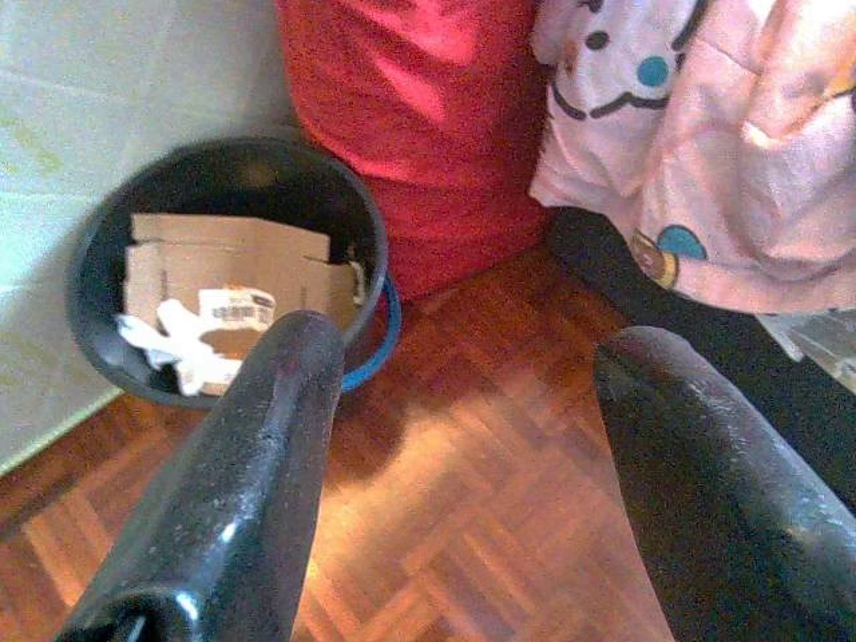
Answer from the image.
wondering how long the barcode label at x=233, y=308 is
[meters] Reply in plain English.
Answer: Based on the photo, the length of the barcode label at x=233, y=308 is estimated at 0.081 m.
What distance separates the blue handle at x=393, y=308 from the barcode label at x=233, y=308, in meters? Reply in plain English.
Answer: As the crow flies, the blue handle at x=393, y=308 to the barcode label at x=233, y=308 is 0.192 m.
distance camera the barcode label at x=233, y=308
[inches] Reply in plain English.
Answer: The barcode label at x=233, y=308 appears at a camera distance of 24.9 in.
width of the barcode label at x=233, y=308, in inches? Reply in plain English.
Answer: A gripper closing on the barcode label at x=233, y=308 needs an opening of about 1.9 in.
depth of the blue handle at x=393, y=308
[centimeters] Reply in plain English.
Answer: From where the picture was taken, the blue handle at x=393, y=308 is about 59.9 cm away.
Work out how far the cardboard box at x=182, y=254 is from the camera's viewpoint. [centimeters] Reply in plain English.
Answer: In camera coordinates, the cardboard box at x=182, y=254 has a depth of 59.2 cm.
